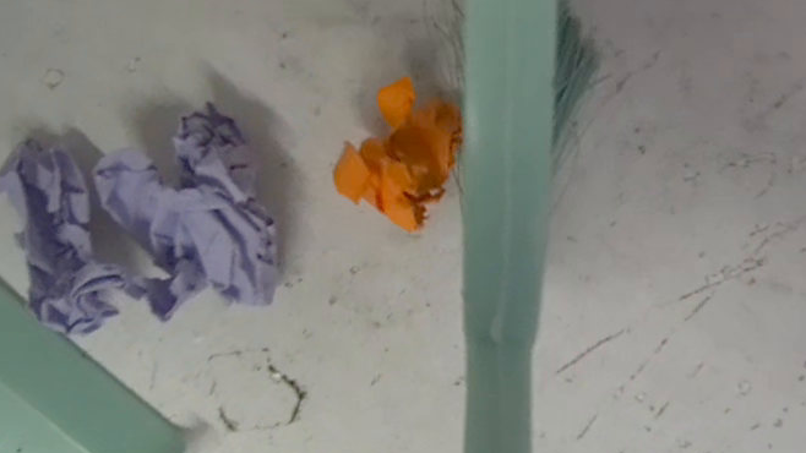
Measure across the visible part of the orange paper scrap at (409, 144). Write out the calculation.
Real size ≈ 2.8 cm
Edges: (374, 204), (436, 100)
Size in the image = √((436 - 374)² + (204 - 100)²) = 121 px
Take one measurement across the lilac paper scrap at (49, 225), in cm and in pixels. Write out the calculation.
Real size ≈ 4.2 cm
Edges: (14, 151), (97, 326)
Size in the image = √((97 - 14)² + (326 - 151)²) = 194 px
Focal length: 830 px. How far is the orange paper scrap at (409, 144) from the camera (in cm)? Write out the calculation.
Distance from the camera = focal length · real size / size in the image = 830 · 2.8 / 121 = 19.2 cm
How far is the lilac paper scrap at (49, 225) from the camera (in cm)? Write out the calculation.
Distance from the camera = focal length · real size / size in the image = 830 · 4.2 / 194 = 18.0 cm
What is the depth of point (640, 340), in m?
0.22
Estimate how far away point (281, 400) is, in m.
0.20
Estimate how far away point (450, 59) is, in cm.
20.2
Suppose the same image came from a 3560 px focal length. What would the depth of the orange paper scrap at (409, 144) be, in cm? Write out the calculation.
Distance from the camera = focal length · real size / size in the image = 3560 · 2.8 / 121 = 82.4 cm
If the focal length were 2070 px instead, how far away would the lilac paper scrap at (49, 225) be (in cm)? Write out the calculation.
Distance from the camera = focal length · real size / size in the image = 2070 · 4.2 / 194 = 44.8 cm
